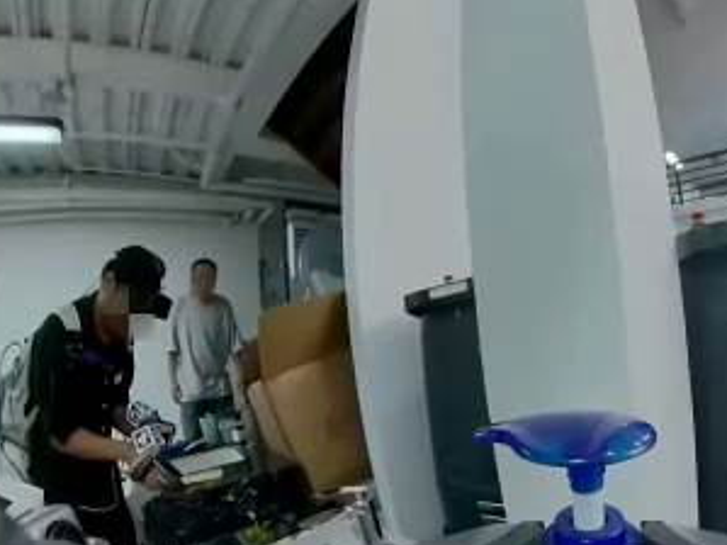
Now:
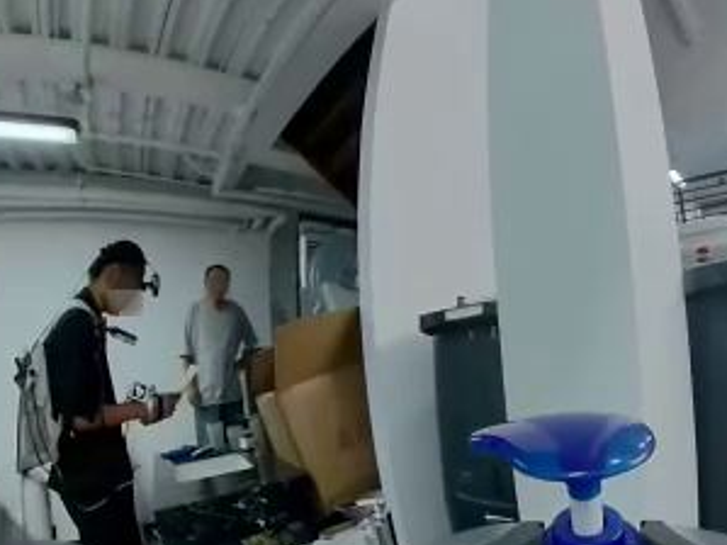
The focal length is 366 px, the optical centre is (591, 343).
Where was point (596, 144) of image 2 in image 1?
[574, 91]
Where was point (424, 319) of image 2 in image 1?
[409, 299]
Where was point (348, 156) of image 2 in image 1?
[334, 142]
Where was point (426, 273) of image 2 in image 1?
[411, 259]
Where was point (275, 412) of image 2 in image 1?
[264, 402]
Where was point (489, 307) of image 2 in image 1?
[470, 284]
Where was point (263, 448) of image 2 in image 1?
[255, 440]
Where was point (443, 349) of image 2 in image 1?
[430, 330]
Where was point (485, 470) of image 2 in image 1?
[476, 455]
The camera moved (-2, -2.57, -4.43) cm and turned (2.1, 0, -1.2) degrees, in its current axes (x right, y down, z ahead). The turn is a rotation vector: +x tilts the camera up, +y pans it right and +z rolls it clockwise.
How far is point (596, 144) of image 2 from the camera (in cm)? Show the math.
Match in image 1: (574, 91)
Lens distortion: too large to triangulate
Depth by eye: about 42.1 cm
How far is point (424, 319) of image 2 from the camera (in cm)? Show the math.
Match in image 1: (409, 299)
Lens distortion: too large to triangulate
Depth by eye: about 97.1 cm
